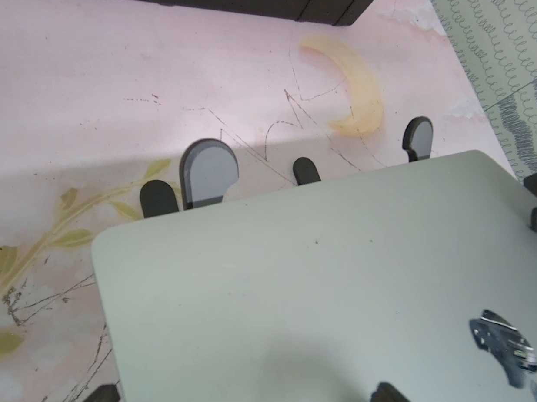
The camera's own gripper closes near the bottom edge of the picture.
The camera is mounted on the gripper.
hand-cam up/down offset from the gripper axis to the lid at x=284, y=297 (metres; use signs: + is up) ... 0.013
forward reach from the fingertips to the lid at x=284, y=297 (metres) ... 0.033
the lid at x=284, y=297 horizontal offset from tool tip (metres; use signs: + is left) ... -0.016
